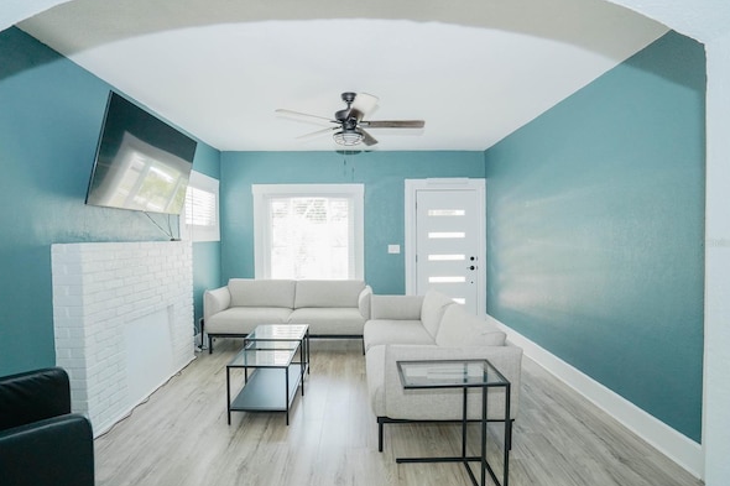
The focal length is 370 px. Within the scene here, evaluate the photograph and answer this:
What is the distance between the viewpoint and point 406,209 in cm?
538

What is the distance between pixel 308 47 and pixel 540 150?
268 cm

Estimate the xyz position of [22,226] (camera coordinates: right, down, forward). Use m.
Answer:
(-2.06, -0.10, 2.17)

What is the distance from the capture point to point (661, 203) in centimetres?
240

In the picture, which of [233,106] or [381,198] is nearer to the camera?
[233,106]

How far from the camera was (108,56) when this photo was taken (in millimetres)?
2471

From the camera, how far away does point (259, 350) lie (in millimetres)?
3000

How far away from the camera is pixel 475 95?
3287mm

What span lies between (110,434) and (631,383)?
3.64 metres

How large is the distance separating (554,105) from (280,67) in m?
2.60

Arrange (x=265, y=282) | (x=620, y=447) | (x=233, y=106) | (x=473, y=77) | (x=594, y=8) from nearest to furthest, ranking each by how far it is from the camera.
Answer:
(x=594, y=8)
(x=620, y=447)
(x=473, y=77)
(x=233, y=106)
(x=265, y=282)

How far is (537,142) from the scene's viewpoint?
393 cm

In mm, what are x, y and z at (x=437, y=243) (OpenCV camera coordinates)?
(1052, 1, 5402)

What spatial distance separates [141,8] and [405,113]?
92.5 inches

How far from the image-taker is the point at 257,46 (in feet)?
7.70

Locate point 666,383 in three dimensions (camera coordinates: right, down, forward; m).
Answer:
(1.89, 0.89, 2.36)

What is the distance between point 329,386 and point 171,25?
2.92m

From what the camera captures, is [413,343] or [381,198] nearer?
[413,343]

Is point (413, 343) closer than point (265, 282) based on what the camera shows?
Yes

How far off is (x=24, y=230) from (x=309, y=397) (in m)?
2.28

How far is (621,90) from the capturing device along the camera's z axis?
2.70 m

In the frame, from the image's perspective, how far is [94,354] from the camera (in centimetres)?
249

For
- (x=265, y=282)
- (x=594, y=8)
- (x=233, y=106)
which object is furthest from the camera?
(x=265, y=282)
